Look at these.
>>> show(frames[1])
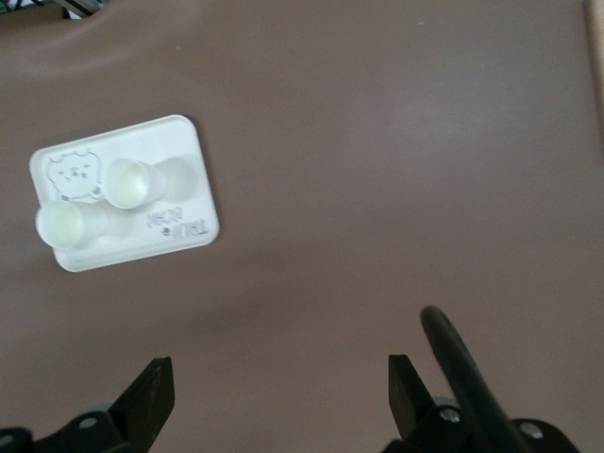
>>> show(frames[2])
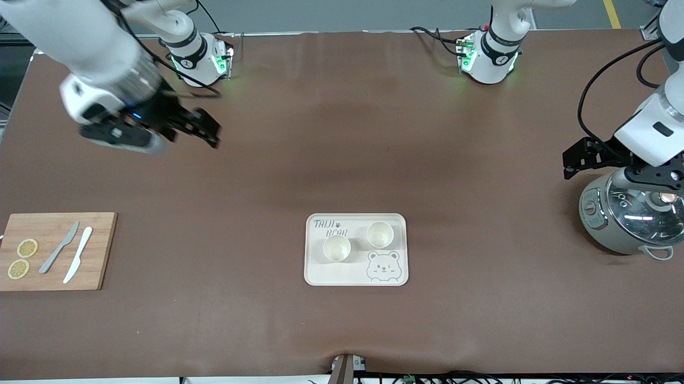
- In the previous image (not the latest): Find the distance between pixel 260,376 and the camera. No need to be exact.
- ~648 mm
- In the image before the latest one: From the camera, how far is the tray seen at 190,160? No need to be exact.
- ~609 mm
